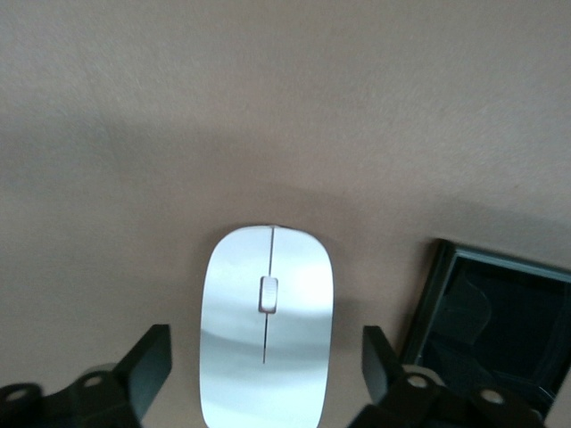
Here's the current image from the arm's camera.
Point (43, 30) lies at roughly 5.6 in from the camera.
Point (27, 414) appears at a camera distance of 3.7 in.
From the viewpoint of this photo, point (233, 152) is 6.0 in away.
